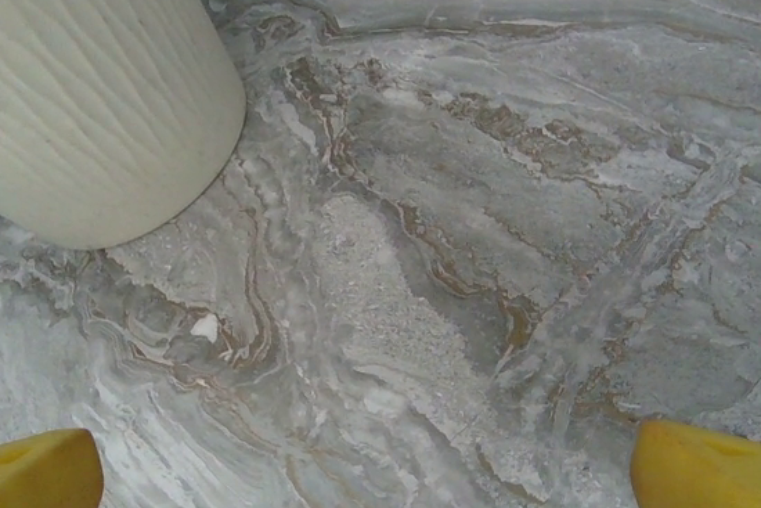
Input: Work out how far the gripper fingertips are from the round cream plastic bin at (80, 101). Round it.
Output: 12 in, roughly.
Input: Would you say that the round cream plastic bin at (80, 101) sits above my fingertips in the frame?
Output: Yes.
